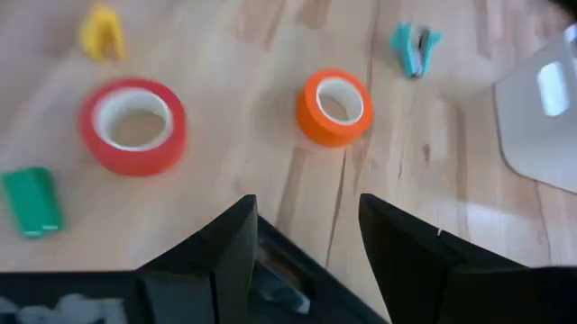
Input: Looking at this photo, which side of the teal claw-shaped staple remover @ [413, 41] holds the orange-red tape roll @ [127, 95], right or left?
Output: Left.
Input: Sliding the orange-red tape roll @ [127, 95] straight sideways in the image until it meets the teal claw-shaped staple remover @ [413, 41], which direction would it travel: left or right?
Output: Right.
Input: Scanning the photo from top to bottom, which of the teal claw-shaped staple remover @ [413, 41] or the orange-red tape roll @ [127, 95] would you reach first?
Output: The teal claw-shaped staple remover.
